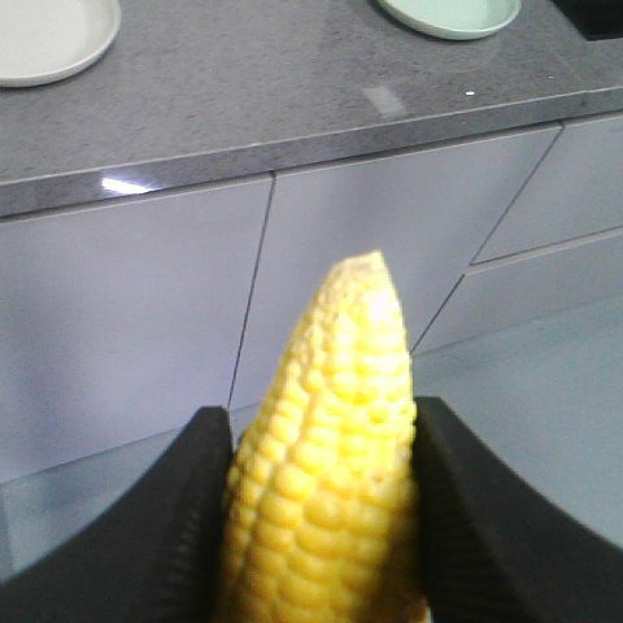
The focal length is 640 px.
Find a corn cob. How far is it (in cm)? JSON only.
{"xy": [322, 493], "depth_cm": 9.8}
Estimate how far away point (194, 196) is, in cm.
66.7
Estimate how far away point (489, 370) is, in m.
1.58
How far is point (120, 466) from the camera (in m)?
1.25
